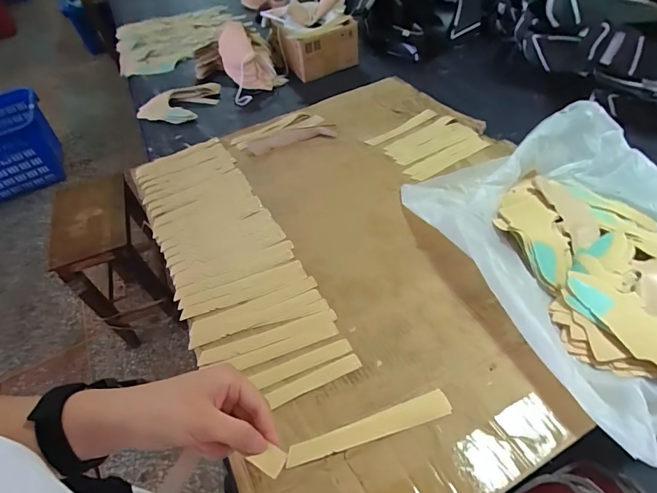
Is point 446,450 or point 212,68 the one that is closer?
point 446,450

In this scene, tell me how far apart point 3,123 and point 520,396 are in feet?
8.51

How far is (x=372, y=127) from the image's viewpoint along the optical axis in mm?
776

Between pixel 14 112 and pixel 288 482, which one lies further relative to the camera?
pixel 14 112

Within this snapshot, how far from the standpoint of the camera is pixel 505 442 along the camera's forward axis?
0.40 m

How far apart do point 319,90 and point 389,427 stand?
0.78 m

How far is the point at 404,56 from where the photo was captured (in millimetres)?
972

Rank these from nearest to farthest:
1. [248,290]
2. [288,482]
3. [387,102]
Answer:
[288,482] → [248,290] → [387,102]

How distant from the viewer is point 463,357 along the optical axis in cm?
46.1

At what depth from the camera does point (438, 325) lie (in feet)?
1.60

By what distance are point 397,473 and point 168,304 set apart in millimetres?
1060

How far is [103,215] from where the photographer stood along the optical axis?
43.39 inches

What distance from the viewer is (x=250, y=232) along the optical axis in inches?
24.44

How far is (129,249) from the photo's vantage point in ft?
3.43

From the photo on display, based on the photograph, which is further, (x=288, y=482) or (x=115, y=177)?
(x=115, y=177)

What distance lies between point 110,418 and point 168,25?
4.462ft

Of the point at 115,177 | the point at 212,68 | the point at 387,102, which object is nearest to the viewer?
the point at 387,102

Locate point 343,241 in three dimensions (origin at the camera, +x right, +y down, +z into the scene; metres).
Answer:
(0.021, -0.008, 0.584)

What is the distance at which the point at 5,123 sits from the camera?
1.97 m

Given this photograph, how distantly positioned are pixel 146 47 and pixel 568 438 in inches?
51.83

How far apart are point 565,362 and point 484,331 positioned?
88 mm

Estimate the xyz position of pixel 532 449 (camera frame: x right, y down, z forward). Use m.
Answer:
(0.201, 0.201, 0.400)

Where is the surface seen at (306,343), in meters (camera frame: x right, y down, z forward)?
(-0.028, 0.120, 0.483)
